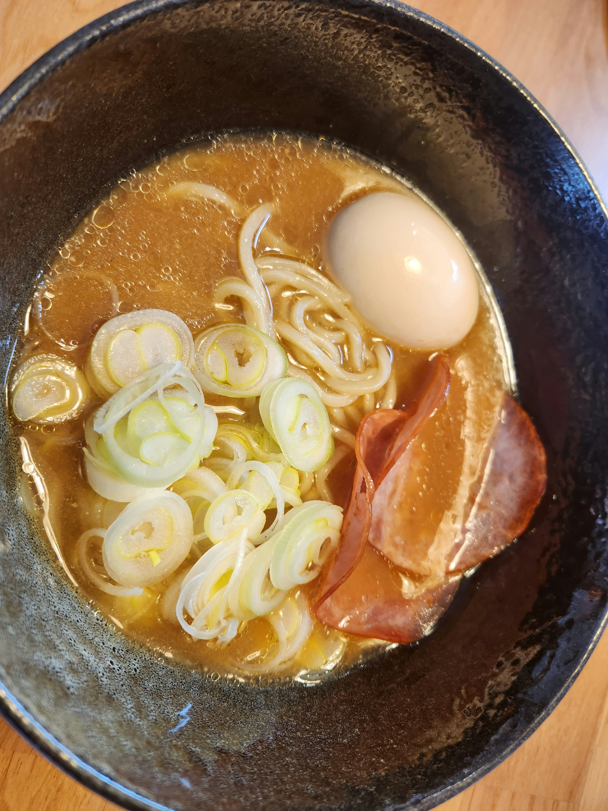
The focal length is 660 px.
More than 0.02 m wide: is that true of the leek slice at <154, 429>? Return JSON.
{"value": true}
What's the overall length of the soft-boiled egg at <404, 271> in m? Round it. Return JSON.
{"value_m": 0.06}
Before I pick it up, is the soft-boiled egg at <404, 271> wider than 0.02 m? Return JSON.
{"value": true}
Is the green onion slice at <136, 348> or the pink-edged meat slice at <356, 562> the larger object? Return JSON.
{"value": "pink-edged meat slice"}
